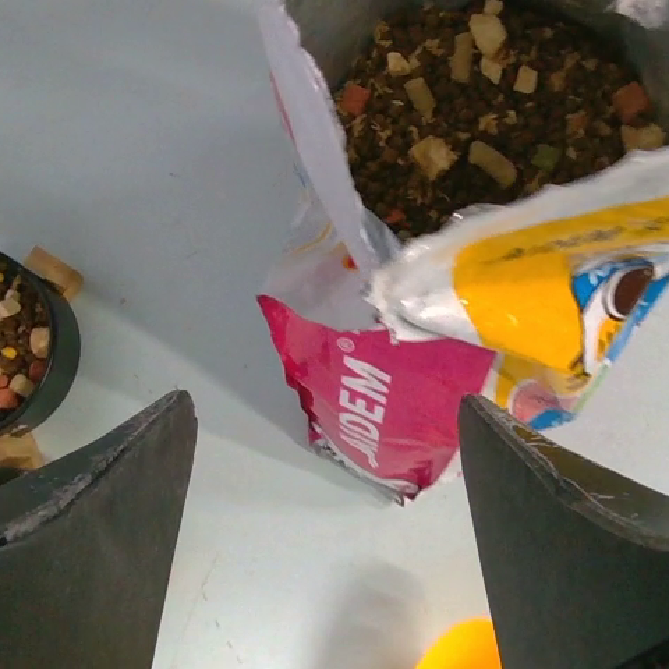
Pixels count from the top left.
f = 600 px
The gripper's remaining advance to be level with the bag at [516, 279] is 5.6 cm.
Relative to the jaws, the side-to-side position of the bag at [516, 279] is 6.3 cm right.
